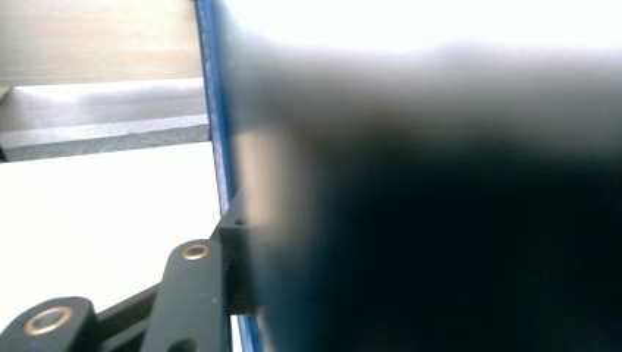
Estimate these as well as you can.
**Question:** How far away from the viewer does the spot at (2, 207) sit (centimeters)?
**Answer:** 30.2

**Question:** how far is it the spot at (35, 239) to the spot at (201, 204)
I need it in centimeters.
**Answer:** 14.3

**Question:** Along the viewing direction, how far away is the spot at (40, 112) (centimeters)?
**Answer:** 132.6

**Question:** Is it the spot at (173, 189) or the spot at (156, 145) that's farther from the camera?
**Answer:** spot at (156, 145)

